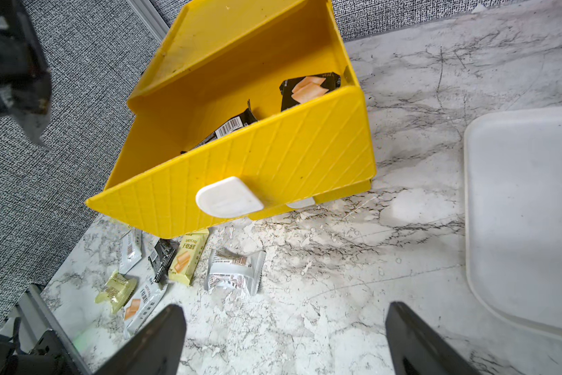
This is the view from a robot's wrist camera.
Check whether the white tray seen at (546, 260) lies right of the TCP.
Yes.

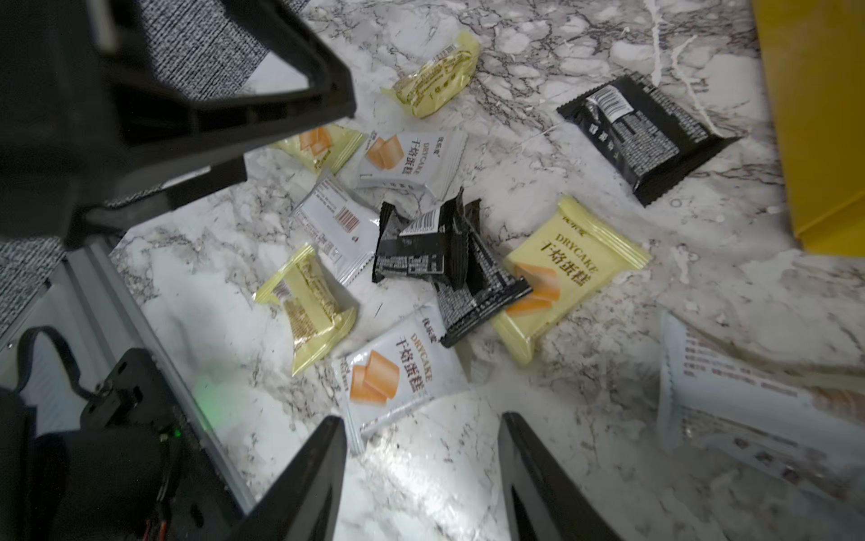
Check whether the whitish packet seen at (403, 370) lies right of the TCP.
No.

